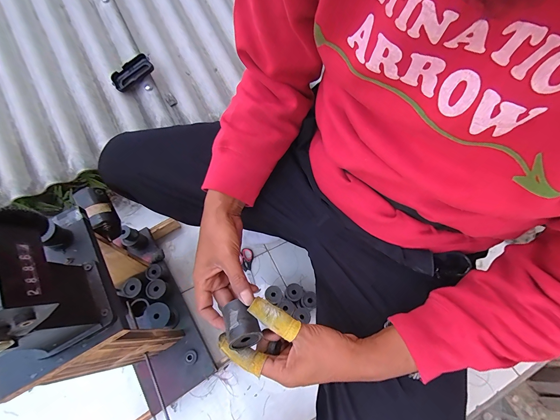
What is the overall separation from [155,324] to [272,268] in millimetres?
316

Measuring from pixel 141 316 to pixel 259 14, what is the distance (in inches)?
23.26

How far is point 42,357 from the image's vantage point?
0.310 m

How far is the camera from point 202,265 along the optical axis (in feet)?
1.219

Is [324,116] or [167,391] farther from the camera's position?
[167,391]

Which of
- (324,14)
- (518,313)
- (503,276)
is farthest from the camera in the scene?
(503,276)

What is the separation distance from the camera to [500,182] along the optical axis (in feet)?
0.765

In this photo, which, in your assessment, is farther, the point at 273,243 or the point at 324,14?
the point at 273,243

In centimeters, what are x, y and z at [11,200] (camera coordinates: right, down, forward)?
(-62.0, -2.0, 62.0)

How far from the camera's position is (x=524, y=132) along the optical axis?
0.200 metres

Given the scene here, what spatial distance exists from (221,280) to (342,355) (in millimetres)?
190

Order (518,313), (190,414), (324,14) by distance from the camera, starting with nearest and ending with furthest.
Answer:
(324,14), (518,313), (190,414)

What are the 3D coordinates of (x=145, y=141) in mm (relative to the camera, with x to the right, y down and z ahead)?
(-250, -128, 503)

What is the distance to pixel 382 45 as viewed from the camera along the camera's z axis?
22.6 centimetres

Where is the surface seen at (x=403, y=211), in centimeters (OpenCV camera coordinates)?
(16.1, 0.3, 35.2)

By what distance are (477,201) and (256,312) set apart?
271 millimetres

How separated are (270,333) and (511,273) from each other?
30.5 cm

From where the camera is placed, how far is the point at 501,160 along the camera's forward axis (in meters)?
0.224

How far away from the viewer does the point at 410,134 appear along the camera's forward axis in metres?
0.267

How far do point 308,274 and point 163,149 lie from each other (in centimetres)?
48.0

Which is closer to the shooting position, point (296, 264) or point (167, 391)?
point (167, 391)

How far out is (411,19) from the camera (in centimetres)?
19.6

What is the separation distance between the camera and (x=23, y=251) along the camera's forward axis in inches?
9.22
